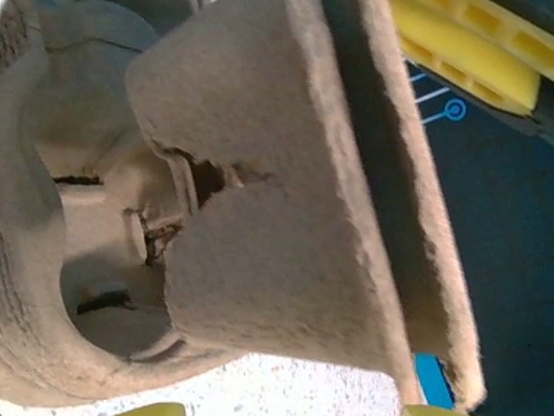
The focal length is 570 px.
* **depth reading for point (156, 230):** 184 mm
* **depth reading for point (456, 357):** 88 mm
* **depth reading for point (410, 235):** 87 mm
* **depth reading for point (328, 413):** 369 mm
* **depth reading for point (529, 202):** 466 mm
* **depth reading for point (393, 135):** 86 mm
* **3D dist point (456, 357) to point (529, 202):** 420 mm
